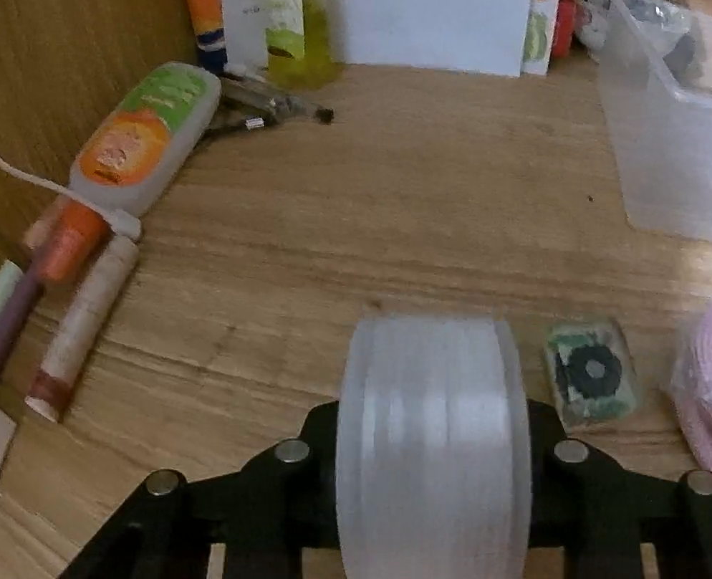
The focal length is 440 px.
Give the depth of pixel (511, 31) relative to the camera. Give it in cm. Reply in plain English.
23.7 centimetres, roughly.
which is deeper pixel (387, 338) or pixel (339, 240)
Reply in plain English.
Probably pixel (339, 240).
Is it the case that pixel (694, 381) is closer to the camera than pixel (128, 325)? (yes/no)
Yes
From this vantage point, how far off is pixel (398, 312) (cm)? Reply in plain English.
The depth is 15.7 centimetres.
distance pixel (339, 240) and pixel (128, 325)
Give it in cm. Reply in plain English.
Roughly 9.5 centimetres in a straight line.
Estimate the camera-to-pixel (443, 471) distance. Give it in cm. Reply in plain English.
Depth: 7.2 centimetres.
